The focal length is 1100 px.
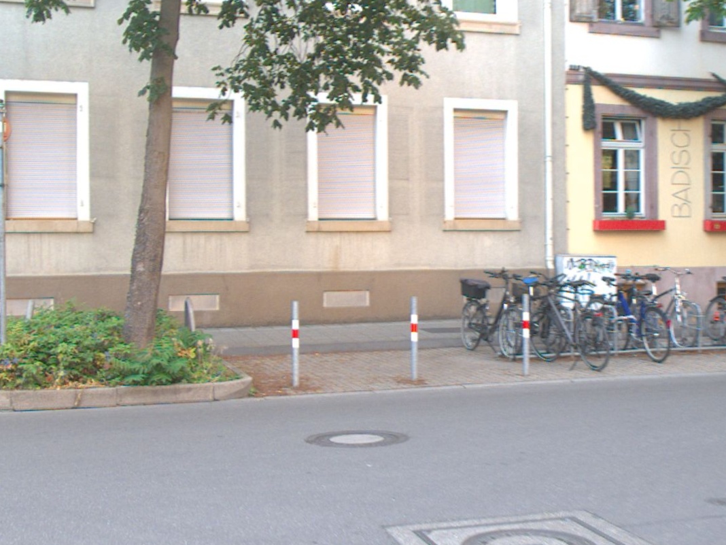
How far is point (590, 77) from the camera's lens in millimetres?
20331

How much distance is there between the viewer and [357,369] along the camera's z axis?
14.0 metres

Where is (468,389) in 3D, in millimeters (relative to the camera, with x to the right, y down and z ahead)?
(1171, 1234, 12128)

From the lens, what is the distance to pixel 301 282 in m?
18.9

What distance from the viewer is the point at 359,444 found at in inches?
338

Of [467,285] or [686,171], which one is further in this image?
[686,171]

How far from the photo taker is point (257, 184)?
18.7 m

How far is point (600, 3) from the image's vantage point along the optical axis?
20.7 metres

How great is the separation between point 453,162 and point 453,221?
3.31 feet

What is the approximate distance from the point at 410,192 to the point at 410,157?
59 cm

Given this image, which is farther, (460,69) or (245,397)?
(460,69)

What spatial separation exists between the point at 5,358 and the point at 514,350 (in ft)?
22.5

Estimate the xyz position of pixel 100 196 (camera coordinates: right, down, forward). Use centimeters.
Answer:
(-421, -117, 1795)

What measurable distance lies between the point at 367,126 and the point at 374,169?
732 mm

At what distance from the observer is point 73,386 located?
11560mm

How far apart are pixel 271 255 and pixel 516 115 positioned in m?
5.19

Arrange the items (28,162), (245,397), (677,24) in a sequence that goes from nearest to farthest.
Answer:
(245,397) → (28,162) → (677,24)

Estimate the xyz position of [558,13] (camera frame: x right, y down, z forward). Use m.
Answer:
(3.65, -4.60, 20.26)

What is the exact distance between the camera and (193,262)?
60.3 feet

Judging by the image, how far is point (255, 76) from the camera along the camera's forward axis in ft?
49.7

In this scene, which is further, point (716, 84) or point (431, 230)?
point (716, 84)

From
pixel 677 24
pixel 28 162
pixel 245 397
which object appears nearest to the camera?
pixel 245 397

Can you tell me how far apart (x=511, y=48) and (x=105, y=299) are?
836 cm
